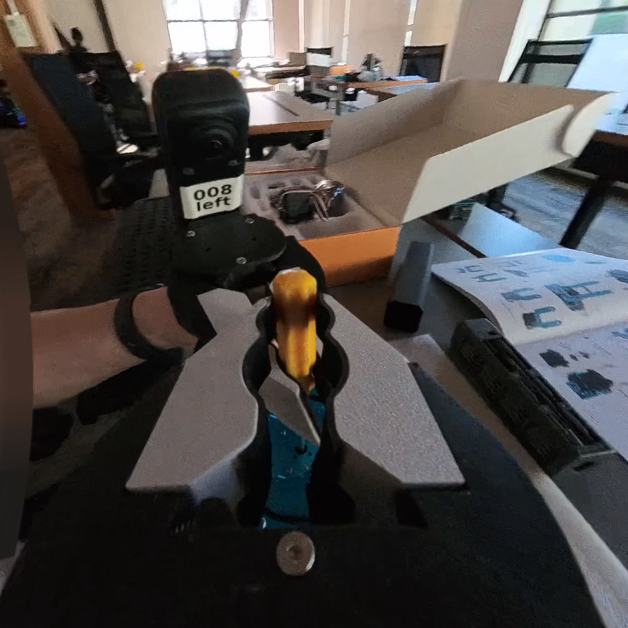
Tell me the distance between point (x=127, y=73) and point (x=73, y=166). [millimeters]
1027
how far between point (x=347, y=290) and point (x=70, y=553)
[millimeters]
462
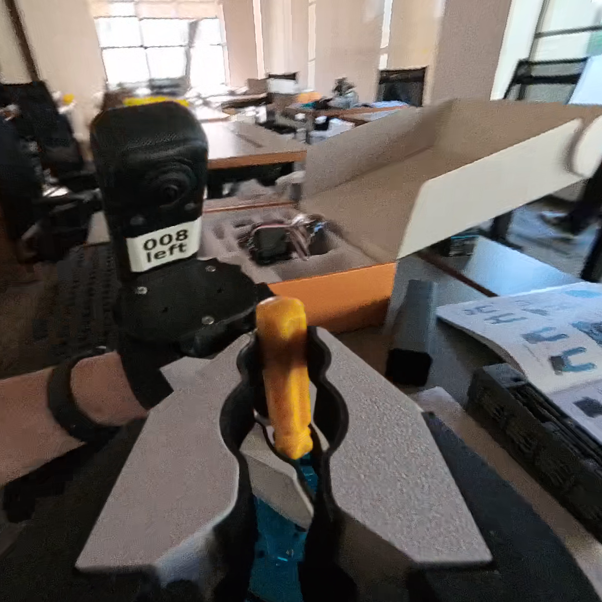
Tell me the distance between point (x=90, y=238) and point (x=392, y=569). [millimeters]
948
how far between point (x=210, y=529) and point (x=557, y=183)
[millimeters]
631
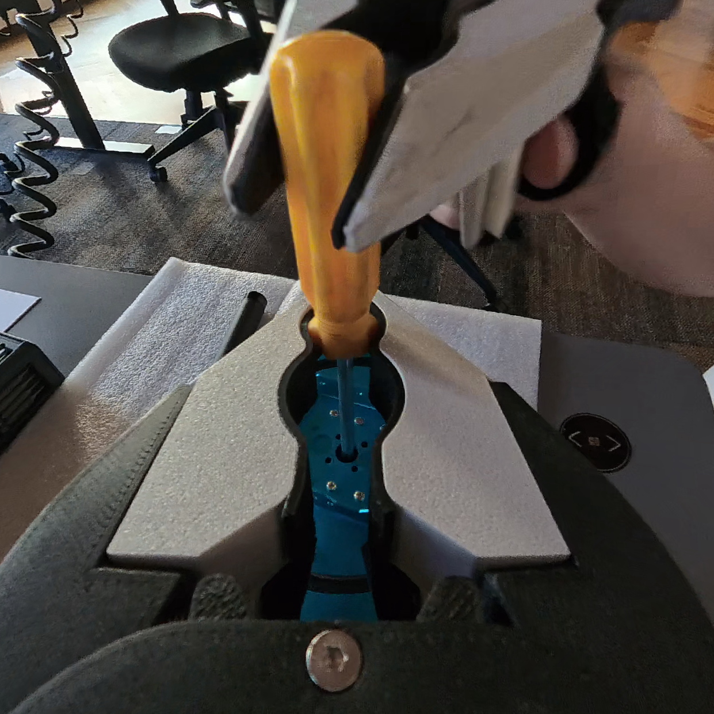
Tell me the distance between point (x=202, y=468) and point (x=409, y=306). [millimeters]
265
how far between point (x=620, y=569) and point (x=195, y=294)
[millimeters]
323
